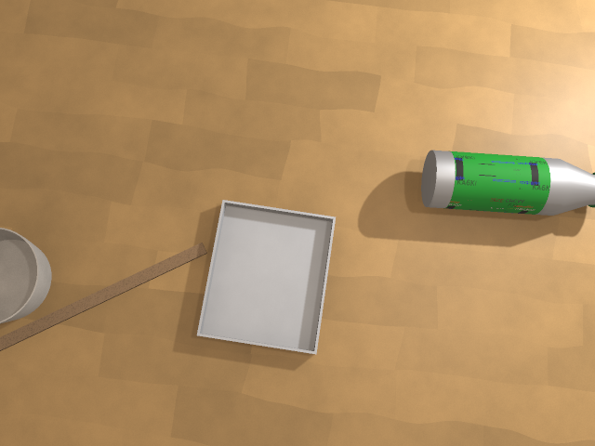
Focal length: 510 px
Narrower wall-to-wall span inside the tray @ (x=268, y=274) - 94mm
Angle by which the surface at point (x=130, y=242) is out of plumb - 90 deg
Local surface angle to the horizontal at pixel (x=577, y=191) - 32 deg
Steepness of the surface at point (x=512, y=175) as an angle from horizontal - 0 deg
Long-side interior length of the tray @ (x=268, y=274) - 111mm
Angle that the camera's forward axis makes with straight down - 12 deg
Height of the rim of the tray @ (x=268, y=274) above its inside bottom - 11mm
